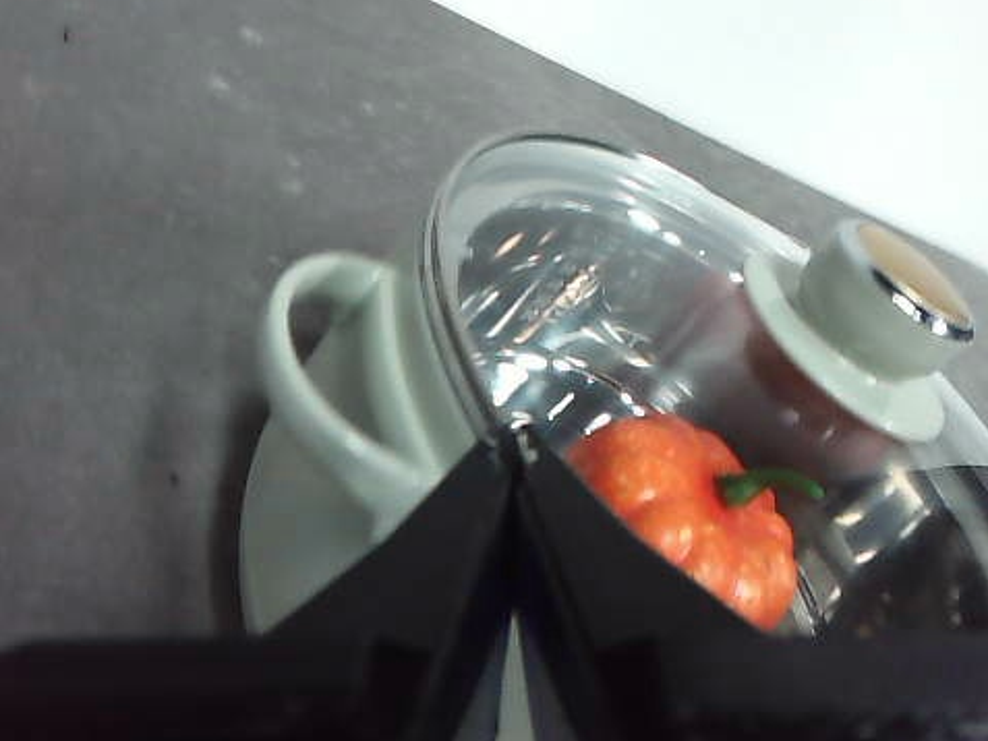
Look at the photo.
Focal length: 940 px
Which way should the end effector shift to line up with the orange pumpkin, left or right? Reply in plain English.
Going by the photo, right.
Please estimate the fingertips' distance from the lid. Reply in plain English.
roughly 25.7 cm
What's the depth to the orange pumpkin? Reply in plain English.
Depth: 28.3 cm.
